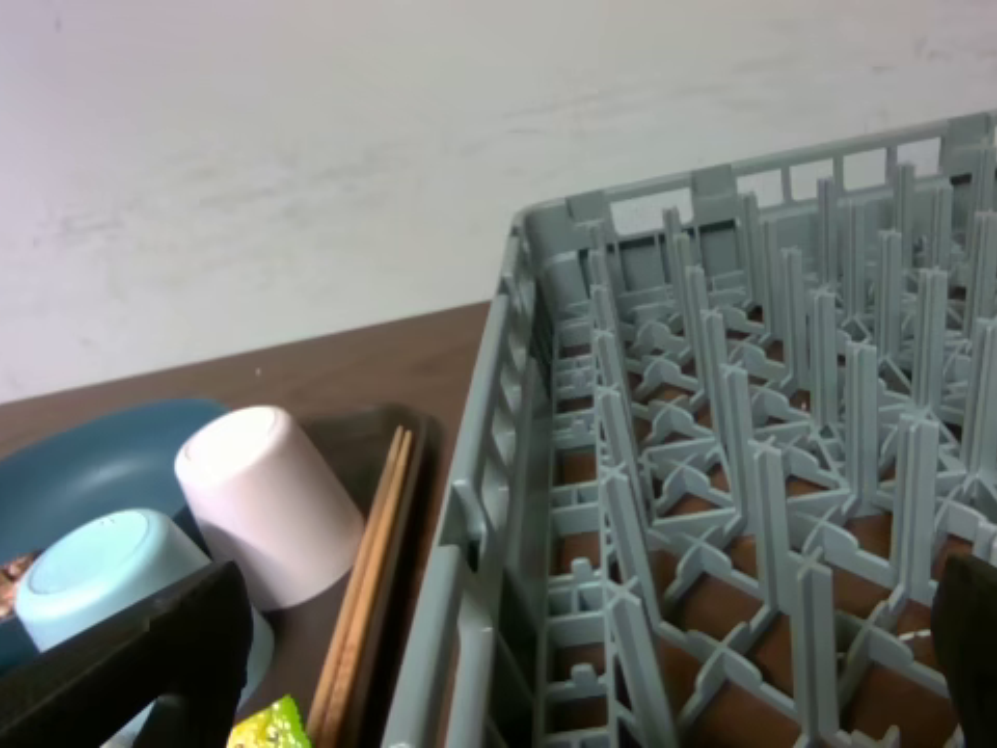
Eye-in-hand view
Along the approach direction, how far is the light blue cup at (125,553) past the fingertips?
The forward distance from the fingertips along the gripper's pointing direction to the light blue cup at (125,553) is 132 mm.
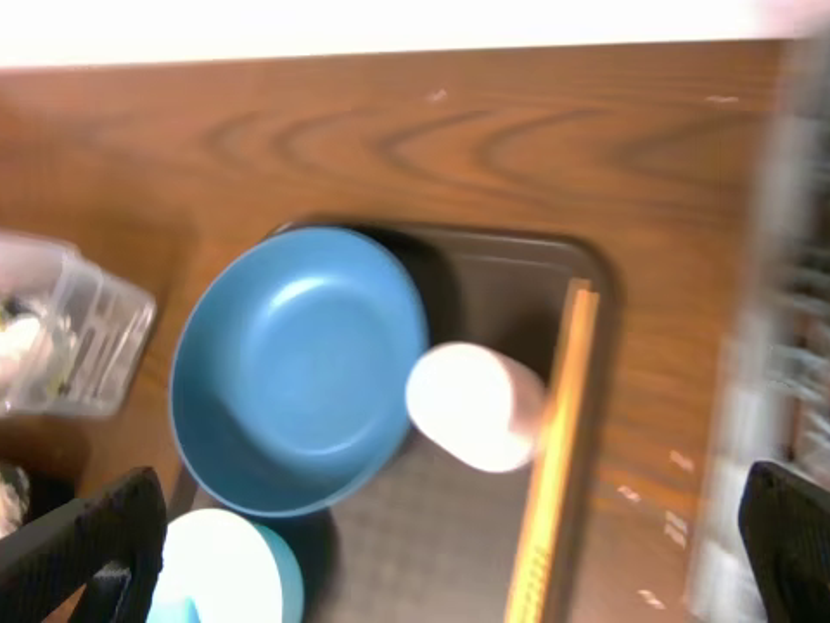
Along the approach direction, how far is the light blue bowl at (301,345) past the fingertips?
The forward distance from the fingertips along the gripper's pointing direction to the light blue bowl at (301,345) is 318 mm.
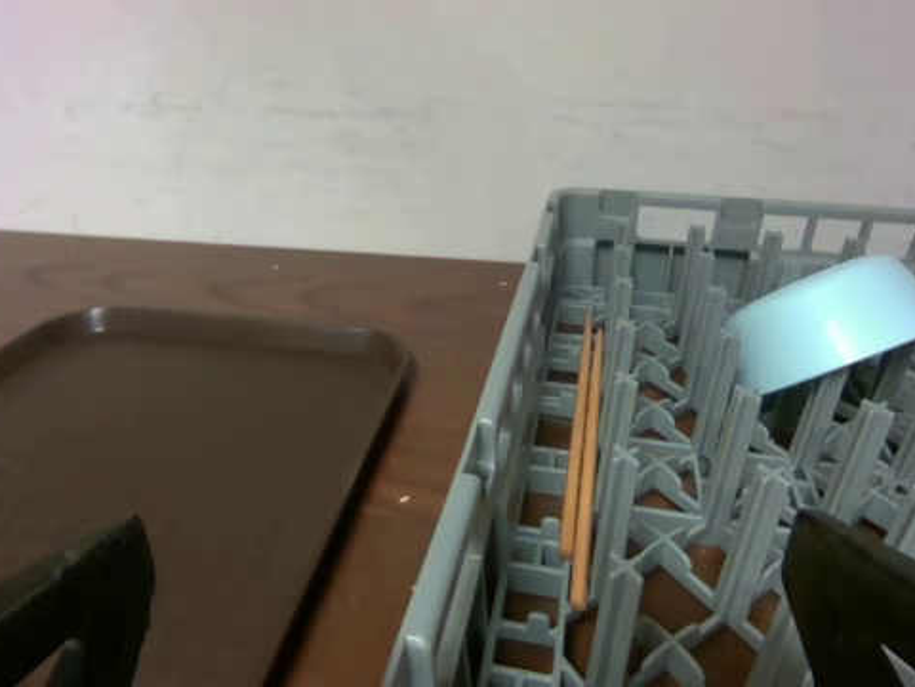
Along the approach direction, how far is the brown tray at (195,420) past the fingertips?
The forward distance from the fingertips along the gripper's pointing direction to the brown tray at (195,420) is 266 mm.
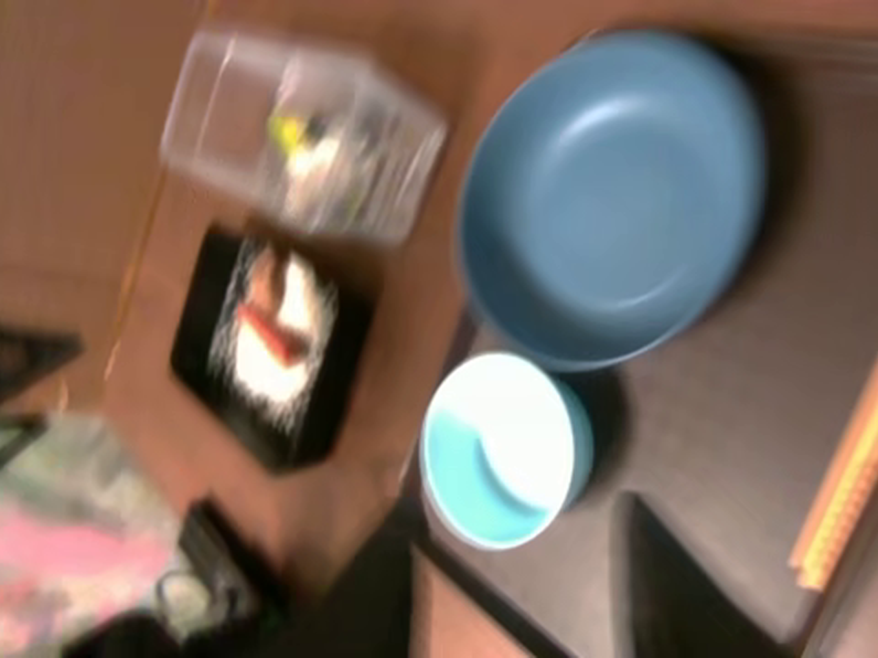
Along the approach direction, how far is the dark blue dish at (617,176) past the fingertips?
The forward distance from the fingertips along the gripper's pointing direction to the dark blue dish at (617,176) is 331 mm.
